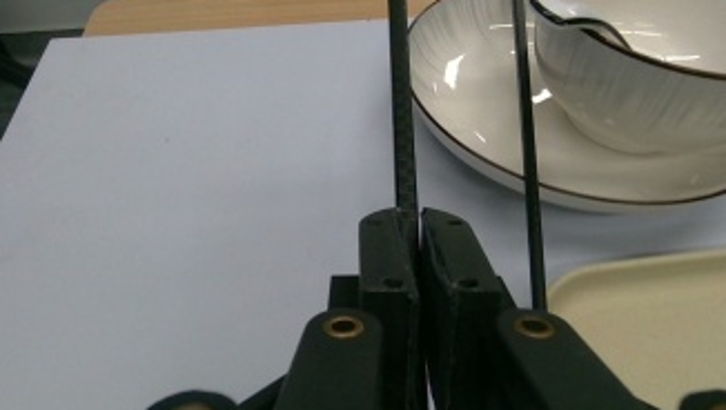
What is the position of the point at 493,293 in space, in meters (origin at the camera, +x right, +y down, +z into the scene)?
(0.020, 0.014, 0.075)

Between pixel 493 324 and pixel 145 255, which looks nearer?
pixel 493 324

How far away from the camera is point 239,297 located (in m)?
0.193

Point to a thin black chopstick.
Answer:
(401,112)

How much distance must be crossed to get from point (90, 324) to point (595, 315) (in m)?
0.196

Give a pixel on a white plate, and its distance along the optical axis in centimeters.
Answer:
(602,174), 22.6 centimeters

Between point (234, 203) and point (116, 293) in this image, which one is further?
point (234, 203)

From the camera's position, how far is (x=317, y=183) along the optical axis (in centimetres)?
23.2

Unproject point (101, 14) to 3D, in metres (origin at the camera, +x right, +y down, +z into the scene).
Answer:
(-0.198, -0.144, 0.368)

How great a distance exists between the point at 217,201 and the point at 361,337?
0.173 meters

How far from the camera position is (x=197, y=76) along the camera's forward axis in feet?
0.939

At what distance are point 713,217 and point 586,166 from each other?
0.060 metres

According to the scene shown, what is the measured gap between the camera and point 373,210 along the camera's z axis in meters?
0.222

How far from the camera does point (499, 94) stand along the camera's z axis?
0.264 m

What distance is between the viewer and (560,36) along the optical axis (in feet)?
0.642

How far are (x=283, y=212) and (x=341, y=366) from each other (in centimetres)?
16.5

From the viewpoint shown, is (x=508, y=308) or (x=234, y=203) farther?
(x=234, y=203)

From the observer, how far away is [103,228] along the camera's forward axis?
0.214 m

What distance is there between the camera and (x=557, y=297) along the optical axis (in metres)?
0.183
